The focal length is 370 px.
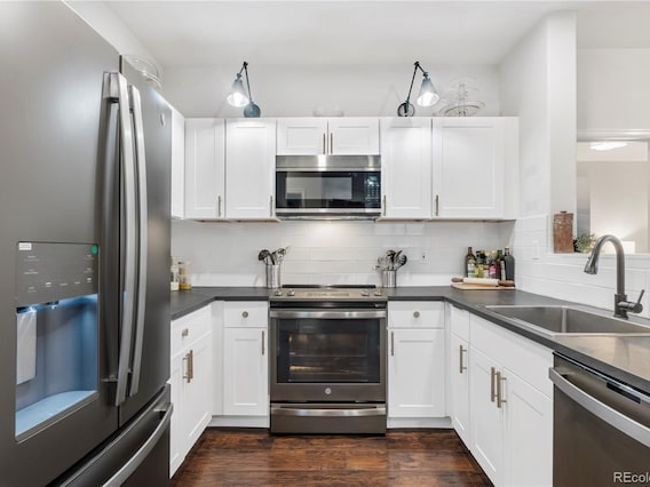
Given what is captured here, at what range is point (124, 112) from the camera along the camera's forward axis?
3.13ft

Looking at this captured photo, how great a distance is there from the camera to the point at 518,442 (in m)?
1.55

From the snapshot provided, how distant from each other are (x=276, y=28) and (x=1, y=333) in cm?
246

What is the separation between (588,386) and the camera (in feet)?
3.54

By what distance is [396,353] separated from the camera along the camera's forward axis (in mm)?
2446

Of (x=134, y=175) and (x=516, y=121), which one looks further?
(x=516, y=121)

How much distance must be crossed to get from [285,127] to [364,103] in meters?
0.76

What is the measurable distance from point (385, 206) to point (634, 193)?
2.60 m

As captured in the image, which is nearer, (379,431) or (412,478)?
(412,478)

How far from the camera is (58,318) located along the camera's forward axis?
0.84m

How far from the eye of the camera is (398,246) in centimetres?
303

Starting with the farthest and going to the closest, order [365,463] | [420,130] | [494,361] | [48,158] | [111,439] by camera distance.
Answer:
1. [420,130]
2. [365,463]
3. [494,361]
4. [111,439]
5. [48,158]

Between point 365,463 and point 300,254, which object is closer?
point 365,463

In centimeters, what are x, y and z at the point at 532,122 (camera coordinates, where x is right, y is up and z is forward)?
(140, 82, 253)

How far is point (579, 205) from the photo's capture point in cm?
346

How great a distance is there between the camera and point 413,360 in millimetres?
2447

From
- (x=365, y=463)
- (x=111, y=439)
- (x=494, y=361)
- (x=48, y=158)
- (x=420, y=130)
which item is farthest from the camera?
(x=420, y=130)

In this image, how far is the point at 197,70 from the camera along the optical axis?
306 centimetres

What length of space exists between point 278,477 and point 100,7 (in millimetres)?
2846

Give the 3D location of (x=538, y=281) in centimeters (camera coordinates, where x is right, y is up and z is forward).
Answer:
(139, -25, 245)

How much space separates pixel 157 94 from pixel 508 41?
2.57 metres

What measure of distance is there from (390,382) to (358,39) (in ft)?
7.79

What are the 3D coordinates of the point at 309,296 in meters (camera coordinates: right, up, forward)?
(-0.10, -0.36, 2.49)
